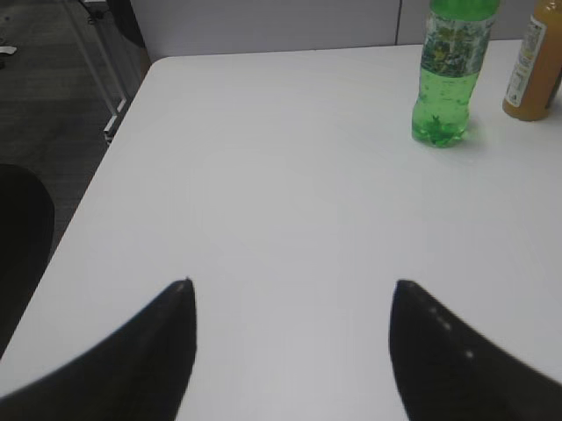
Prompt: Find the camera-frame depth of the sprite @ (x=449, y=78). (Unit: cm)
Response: 40.4 centimetres

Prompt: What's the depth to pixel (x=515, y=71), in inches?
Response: 18.3 inches

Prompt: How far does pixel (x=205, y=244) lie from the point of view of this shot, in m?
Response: 0.389 metres

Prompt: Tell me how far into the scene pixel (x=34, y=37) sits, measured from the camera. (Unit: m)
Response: 2.204 metres

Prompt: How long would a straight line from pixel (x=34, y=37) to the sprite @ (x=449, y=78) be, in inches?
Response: 94.4 inches

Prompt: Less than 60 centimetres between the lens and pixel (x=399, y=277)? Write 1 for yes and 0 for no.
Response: 1

